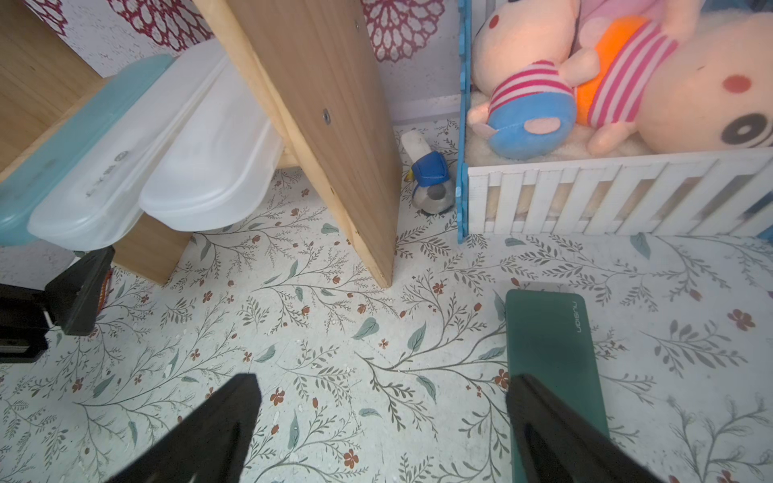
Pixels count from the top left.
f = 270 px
side offset the light blue case @ x=71, y=135:
28 centimetres left
the dark green case @ x=551, y=351 distance along gripper axis:
11 centimetres
the dark green case @ x=551, y=351 horizontal offset from tool tip:
15 centimetres right
the light blue case @ x=71, y=135 depth estimate:
24 centimetres
